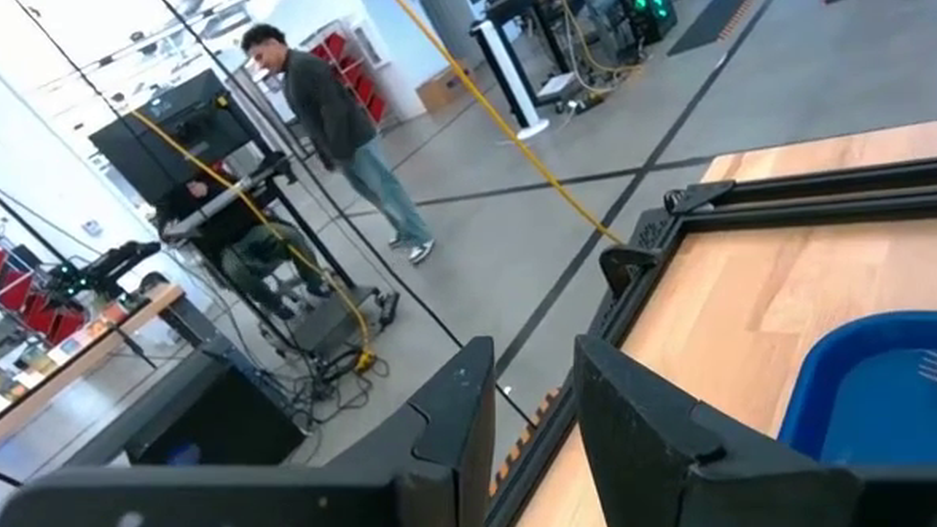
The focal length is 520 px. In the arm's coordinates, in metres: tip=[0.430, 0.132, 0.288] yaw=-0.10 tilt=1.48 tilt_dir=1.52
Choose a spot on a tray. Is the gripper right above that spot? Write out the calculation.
Tray: at (874, 416)
Going straight down, the gripper lands: below the picture
Offset right in the picture: about 0.144 m
Offset up in the picture: about 0.180 m
Picture right, in the arm's axes = (cos(yaw), sin(yaw)) = (cos(-0.10), sin(-0.10)) = (0.995, -0.100)
Picture up, in the arm's axes = (-sin(yaw), cos(yaw)) = (0.100, 0.995)
Move = offset right * picture right + offset up * picture up = 0.144 * (0.995, -0.100) + 0.180 * (0.100, 0.995) = (0.161, 0.165) m
Goal = tip + move = (0.430, 0.132) + (0.161, 0.165) = (0.591, 0.297) m
Length of the move = sqrt(0.161^2 + 0.165^2) = 0.231 m
Lined up (within 0.02 m)? 0.231 >= 0.02, so no
